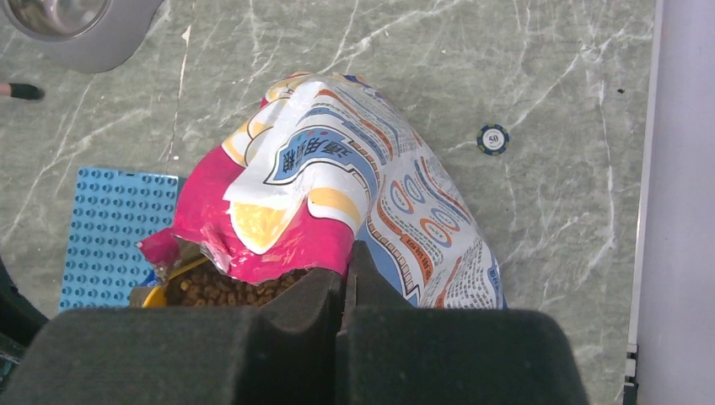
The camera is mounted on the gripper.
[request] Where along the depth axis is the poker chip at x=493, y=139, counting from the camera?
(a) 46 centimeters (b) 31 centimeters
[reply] a
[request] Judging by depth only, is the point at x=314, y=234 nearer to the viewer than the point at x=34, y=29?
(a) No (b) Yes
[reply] b
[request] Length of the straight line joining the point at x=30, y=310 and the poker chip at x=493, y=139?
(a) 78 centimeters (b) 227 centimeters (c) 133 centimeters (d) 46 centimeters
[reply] d
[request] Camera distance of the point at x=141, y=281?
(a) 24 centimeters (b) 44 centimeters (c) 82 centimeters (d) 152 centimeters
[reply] b
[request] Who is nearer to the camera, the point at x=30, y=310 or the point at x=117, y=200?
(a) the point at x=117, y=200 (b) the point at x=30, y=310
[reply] b
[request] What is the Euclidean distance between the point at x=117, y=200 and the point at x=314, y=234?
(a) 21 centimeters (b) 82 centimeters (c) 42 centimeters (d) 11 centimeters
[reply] c
